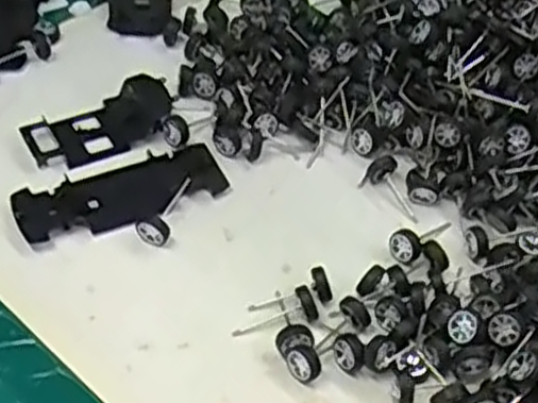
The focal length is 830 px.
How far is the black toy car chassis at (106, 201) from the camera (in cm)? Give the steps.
Edge pixels: (22, 235), (228, 182)
Real size: about 12.9 cm
Size in the image = sqrt((228 - 22)^2 + (235 - 182)^2) = 213 px
Depth = focal length * real size / size in the image = 830 * 12.9 / 213 = 50.3 cm
